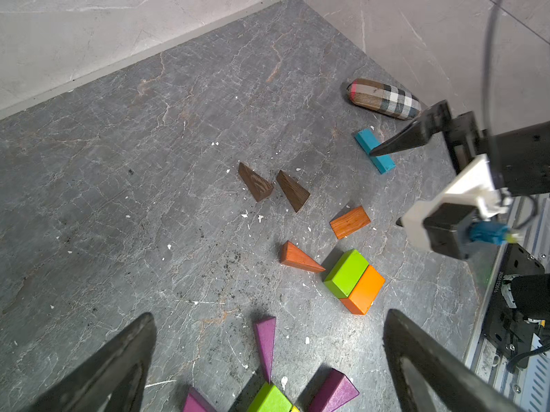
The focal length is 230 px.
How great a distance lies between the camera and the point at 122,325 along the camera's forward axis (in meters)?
0.268

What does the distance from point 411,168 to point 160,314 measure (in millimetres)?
496

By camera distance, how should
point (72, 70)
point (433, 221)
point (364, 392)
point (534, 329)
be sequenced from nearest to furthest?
point (433, 221)
point (364, 392)
point (72, 70)
point (534, 329)

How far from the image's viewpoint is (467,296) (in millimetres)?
395

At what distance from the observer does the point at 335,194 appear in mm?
403

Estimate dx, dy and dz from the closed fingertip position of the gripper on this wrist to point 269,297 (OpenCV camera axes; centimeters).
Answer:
(-0.6, 7.0, 22.1)

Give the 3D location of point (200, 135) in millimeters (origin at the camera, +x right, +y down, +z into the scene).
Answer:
(-125, -111, 380)

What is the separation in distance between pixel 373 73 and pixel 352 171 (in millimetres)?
289

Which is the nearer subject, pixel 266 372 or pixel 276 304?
pixel 266 372

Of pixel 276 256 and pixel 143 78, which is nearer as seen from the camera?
pixel 276 256

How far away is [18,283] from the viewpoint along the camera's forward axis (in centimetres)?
25.7

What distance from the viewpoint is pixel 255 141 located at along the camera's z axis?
0.402m

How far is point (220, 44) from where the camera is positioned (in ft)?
1.532

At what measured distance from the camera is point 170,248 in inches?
12.15

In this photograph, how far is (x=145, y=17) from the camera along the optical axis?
1.299ft

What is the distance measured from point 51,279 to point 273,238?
10.81 inches

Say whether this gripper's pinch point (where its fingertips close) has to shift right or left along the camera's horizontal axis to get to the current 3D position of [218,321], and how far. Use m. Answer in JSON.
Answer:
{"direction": "left", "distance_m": 0.070}

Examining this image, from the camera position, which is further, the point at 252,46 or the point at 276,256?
the point at 252,46

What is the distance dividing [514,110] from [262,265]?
628 mm

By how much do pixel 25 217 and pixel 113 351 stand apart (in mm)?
335

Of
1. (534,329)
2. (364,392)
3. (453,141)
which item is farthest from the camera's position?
(534,329)

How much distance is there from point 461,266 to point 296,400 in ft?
1.142

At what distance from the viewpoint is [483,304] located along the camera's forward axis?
39.7 centimetres

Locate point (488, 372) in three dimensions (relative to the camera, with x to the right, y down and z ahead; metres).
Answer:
(0.316, 0.230, 0.358)

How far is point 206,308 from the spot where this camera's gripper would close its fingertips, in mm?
228

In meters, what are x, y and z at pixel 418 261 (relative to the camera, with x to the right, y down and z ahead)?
(0.241, 0.087, 0.396)

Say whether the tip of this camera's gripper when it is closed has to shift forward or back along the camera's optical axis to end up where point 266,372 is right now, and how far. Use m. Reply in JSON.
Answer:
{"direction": "forward", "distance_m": 0.170}
